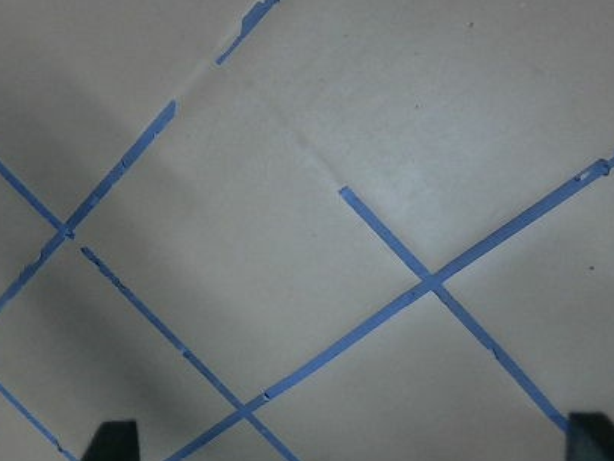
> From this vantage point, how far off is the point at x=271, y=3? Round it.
49 centimeters
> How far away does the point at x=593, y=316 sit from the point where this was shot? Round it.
53 centimeters
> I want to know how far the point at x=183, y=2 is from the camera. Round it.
51 centimeters
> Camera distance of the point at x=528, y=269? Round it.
52 centimeters
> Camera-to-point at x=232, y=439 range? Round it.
70 centimeters
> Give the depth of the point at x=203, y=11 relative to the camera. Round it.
51 centimeters
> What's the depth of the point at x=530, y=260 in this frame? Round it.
52 centimeters
